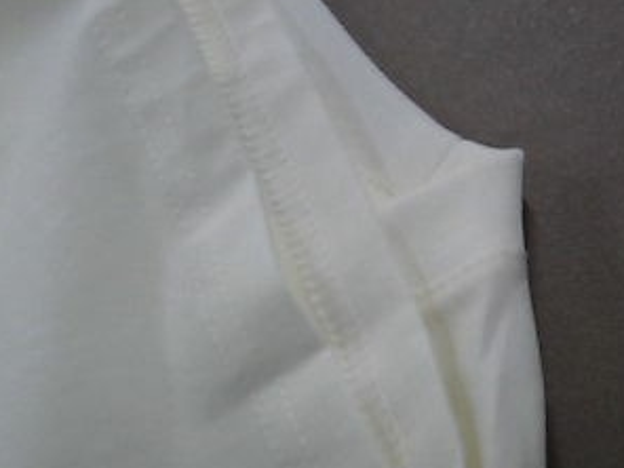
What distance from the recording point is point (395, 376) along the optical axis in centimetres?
18.4

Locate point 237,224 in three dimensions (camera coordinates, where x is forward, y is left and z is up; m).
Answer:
(0.208, 0.016, 0.002)

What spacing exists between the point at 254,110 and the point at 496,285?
69 millimetres

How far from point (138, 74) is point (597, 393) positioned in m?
0.126

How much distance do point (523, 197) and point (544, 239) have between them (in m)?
0.010

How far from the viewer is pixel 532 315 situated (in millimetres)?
185

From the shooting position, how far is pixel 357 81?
0.216 m

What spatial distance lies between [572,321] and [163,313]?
8.3 cm

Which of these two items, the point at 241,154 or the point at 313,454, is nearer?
the point at 313,454

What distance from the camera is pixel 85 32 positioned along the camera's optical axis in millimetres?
241

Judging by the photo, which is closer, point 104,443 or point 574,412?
point 574,412

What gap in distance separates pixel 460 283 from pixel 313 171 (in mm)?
42

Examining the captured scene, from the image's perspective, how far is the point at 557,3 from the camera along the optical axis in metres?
0.212

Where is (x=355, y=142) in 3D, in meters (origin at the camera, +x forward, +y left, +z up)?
(0.208, -0.009, 0.019)

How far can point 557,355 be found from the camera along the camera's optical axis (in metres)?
0.181

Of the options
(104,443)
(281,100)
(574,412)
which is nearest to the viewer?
(574,412)

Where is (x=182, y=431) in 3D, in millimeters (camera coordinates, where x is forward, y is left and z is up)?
(192, 26, -39)

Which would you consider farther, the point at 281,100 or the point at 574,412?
the point at 281,100

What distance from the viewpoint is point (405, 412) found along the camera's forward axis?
18.0 centimetres

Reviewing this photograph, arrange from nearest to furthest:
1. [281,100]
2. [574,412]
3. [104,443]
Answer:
1. [574,412]
2. [104,443]
3. [281,100]

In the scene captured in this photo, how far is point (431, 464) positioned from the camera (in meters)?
0.174

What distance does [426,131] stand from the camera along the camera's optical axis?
0.676ft

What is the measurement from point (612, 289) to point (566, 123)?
0.038 m
